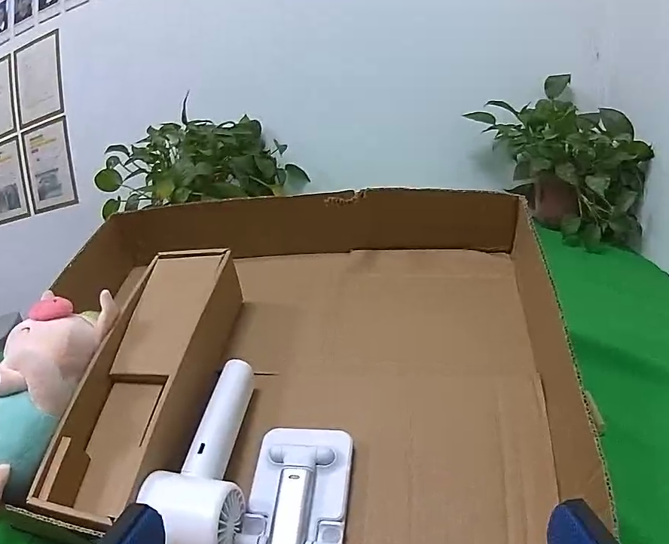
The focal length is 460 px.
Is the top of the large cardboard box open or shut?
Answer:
The large cardboard box is open at the top.
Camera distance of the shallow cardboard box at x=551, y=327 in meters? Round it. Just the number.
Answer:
0.31
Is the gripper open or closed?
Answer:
Open
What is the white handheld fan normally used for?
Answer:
Blowing air to cool someone
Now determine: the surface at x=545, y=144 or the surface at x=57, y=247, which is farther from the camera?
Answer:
surface at x=57, y=247
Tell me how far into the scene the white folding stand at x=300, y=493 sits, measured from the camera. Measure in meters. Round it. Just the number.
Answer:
0.26
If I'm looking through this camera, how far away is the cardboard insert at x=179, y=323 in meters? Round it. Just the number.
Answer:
0.36
